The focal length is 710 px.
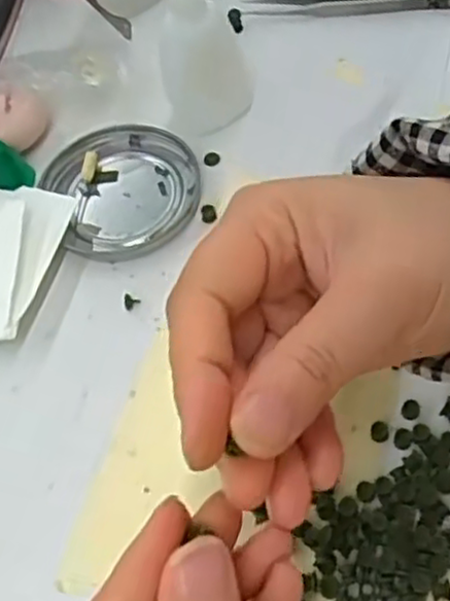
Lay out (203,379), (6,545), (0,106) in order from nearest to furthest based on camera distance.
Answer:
1. (203,379)
2. (6,545)
3. (0,106)

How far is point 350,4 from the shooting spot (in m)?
0.411

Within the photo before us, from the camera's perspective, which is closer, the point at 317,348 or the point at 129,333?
the point at 317,348

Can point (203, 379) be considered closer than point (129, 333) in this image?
Yes

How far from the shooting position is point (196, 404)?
171 millimetres

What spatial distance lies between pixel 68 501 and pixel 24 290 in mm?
94

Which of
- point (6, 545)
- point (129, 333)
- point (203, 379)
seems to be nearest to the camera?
point (203, 379)

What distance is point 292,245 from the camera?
199mm

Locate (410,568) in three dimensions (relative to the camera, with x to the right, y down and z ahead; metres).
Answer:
(0.068, 0.098, 0.259)

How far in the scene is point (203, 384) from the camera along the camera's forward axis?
0.173 m

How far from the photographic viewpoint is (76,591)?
0.927 ft

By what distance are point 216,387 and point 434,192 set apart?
0.302 feet

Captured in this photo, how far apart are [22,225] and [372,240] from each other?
0.204m

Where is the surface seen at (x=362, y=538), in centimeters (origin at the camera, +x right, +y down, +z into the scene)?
(5.2, 8.8, 26.5)

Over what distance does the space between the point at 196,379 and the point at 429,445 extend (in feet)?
0.475

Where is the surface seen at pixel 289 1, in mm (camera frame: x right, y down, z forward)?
(40, -182, 423)

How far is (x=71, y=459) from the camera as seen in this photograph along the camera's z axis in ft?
1.012

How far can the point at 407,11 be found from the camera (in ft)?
1.339

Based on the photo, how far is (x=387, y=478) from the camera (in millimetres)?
278

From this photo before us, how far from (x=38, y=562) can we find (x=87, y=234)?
0.150 meters

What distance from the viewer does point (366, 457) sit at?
0.940ft

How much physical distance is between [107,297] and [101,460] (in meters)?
0.077
